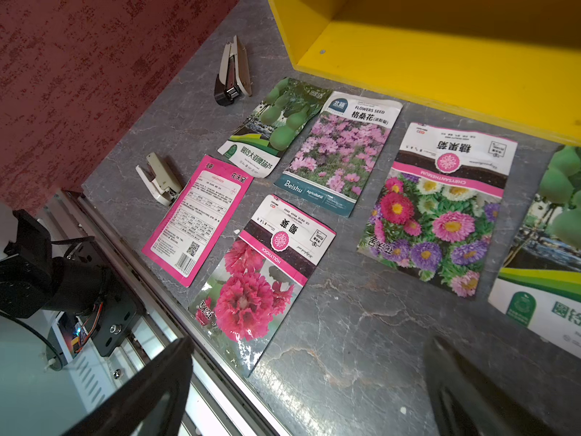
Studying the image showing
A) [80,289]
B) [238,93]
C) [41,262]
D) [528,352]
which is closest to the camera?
[528,352]

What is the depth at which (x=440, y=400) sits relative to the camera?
0.081m

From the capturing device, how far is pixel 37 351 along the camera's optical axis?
38.3 cm

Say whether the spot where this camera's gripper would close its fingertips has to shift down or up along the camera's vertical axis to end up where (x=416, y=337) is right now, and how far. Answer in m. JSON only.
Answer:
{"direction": "down", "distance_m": 0.053}

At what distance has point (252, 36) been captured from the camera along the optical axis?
0.525 metres

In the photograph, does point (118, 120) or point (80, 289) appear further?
point (118, 120)

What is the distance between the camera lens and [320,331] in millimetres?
252

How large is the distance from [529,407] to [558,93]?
11.15 inches

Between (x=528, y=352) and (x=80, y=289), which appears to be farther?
(x=80, y=289)

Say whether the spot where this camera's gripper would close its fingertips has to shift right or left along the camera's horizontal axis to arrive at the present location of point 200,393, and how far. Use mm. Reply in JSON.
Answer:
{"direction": "left", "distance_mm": 102}

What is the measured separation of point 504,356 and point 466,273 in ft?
0.212

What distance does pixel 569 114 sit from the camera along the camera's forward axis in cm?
23.0

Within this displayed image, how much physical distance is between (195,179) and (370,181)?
10.96 inches

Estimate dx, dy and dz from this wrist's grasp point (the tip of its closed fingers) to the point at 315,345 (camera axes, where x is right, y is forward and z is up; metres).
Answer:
(0.020, 0.153, -0.071)

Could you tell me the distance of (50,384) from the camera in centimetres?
35.2

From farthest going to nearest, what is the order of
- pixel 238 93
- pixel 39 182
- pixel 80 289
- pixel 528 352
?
pixel 39 182 → pixel 238 93 → pixel 80 289 → pixel 528 352

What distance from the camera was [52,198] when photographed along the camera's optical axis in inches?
21.74

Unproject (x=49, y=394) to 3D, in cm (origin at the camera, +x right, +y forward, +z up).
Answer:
(-31.9, 34.6, -21.8)

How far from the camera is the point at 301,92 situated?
39.4cm

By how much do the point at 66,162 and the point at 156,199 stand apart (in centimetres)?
33.1

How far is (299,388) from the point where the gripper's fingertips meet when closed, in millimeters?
179

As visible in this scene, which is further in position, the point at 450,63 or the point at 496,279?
the point at 450,63

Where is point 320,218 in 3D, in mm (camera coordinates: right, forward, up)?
(37, 302, 0)

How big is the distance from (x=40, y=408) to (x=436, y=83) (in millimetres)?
649

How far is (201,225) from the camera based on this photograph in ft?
1.195

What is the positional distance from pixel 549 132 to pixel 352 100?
0.221 metres

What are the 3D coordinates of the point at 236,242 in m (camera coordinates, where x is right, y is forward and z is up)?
(-0.071, 0.331, -0.030)
